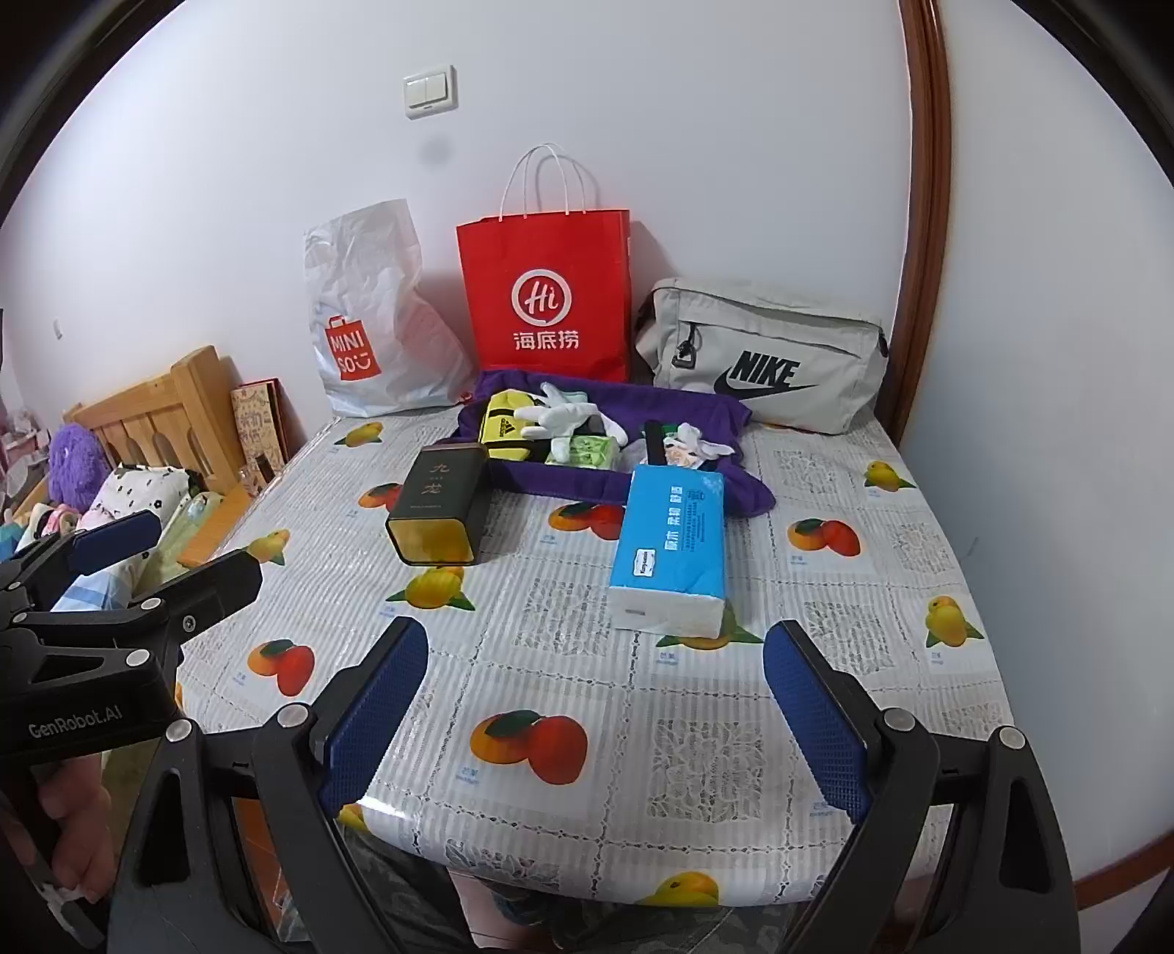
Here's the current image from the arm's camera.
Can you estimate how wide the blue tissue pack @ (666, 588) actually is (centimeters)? 8.4 centimetres
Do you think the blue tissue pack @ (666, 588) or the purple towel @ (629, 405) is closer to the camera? The blue tissue pack
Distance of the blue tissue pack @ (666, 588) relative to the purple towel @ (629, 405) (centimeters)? 35.9 centimetres
